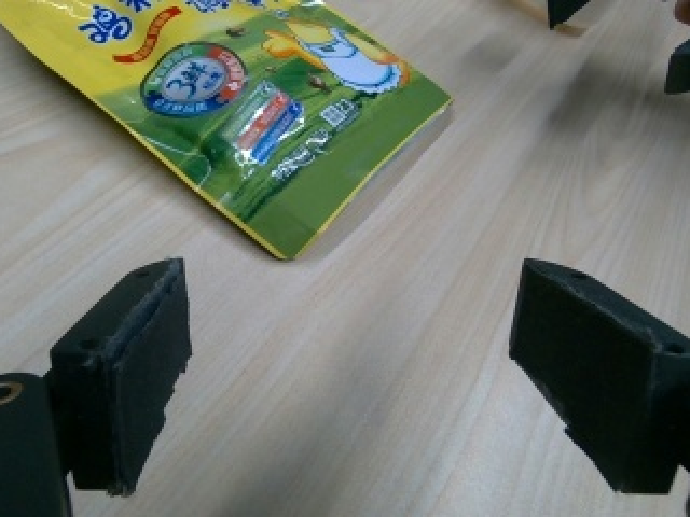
Operator: What distance separates the surface at [671, 412] from the camera?
Robot: Somewhere near 3 inches.
Operator: Out of the surface at [126, 431] and the surface at [494, 449], which is closer in?
Robot: Should be the surface at [126, 431].
Operator: How much distance separates the camera from the surface at [279, 414]?
Robot: 5 inches, roughly.
Operator: Estimate how far the surface at [380, 362] lies from the surface at [346, 113] in the physical scene.
Robot: roughly 4 inches
